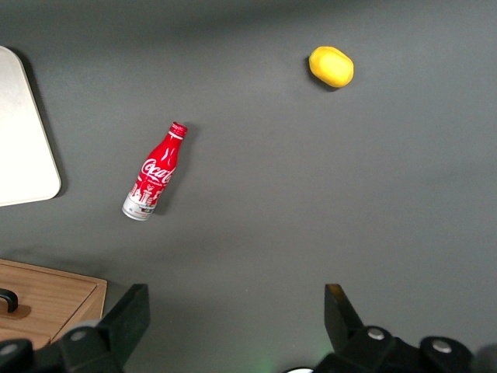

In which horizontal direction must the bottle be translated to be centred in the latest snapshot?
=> right
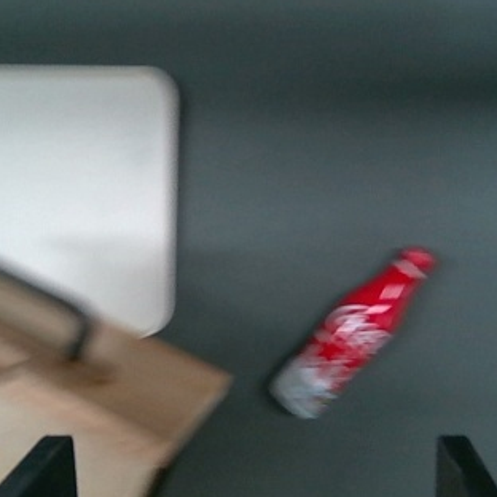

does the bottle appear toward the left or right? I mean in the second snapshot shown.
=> right
